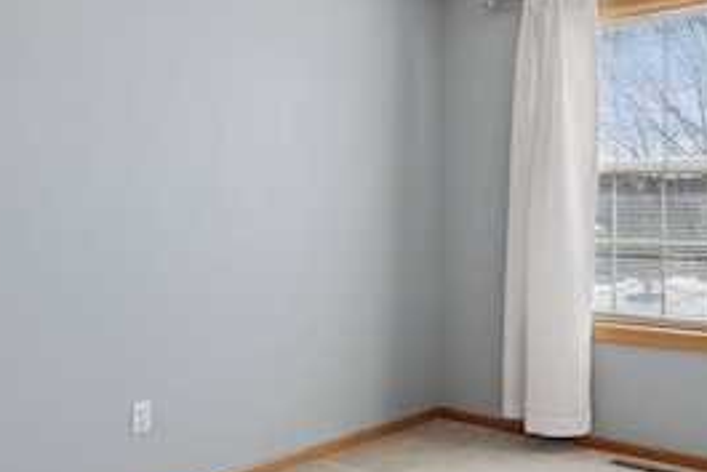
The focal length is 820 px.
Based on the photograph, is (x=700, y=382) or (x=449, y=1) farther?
(x=449, y=1)

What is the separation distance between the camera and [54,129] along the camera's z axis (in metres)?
3.21

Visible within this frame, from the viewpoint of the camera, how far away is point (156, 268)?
3.50 metres

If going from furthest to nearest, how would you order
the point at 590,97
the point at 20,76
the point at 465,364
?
the point at 465,364
the point at 590,97
the point at 20,76

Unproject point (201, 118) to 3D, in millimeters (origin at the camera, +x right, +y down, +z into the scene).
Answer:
(-607, -495, 3633)

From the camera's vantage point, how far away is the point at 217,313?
12.2ft

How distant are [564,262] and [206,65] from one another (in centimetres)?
185

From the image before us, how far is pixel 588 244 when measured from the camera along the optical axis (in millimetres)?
3876

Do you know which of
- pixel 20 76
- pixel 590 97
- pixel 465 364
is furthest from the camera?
pixel 465 364

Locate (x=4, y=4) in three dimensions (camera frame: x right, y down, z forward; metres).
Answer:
(-1.15, -0.79, 3.07)

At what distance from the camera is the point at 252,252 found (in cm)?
382

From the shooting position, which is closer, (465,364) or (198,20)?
(198,20)

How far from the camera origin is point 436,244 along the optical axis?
4.69 m

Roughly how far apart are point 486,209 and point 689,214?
116cm

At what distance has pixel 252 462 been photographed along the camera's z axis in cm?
382

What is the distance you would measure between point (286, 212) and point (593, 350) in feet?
5.34

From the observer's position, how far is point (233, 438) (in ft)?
12.3

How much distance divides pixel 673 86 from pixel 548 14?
2.41ft

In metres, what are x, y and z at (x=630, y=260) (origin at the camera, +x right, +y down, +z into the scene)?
(1.37, 0.12, 3.87)

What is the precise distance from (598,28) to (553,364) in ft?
5.50

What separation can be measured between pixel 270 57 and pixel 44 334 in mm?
1524

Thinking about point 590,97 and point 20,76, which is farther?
point 590,97

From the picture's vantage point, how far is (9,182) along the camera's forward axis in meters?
3.09
